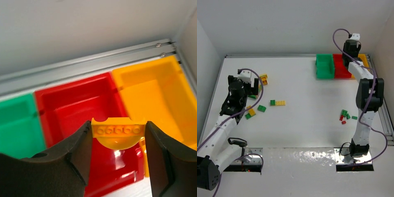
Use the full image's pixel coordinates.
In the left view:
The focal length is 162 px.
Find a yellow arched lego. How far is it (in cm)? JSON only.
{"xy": [117, 135], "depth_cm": 13.7}
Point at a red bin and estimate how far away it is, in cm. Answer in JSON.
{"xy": [78, 102], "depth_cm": 31.4}
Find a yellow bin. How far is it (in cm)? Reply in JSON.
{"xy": [160, 90], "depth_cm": 34.5}
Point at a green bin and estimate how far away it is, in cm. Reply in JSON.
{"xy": [11, 127], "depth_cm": 28.3}
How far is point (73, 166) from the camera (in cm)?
7.9
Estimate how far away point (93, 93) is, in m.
0.301
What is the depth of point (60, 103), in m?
0.286
